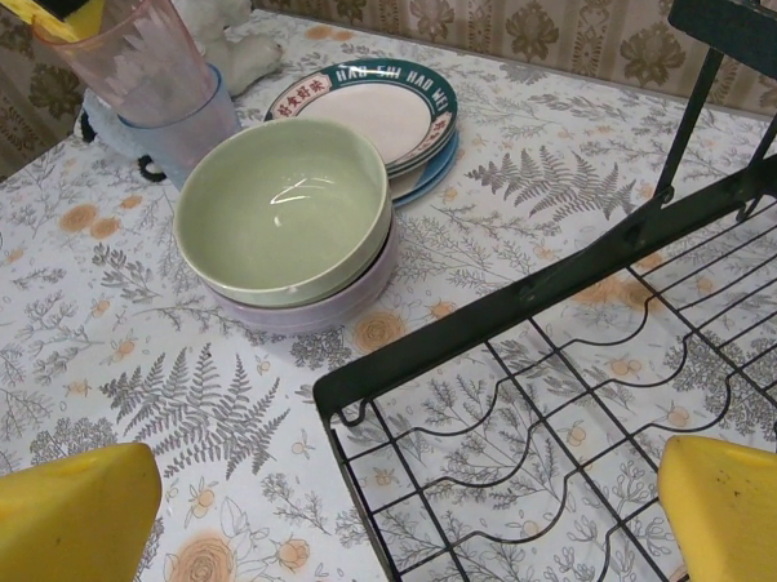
Q1. Robot self-check: advance 35 centimetres in gripper direction; still short of the lavender bowl @ (340, 307)? Yes or no?
A1. no

Q2. Along the gripper's forward direction, how far do the fingertips have left to the dish rack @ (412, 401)? Measure in centimetres. Number only.
A2. 21.8

Q3. How far is the bluish cup in front of your fingers, counting only the gripper's forward direction? Measure in centimetres. Number only.
A3. 31.9

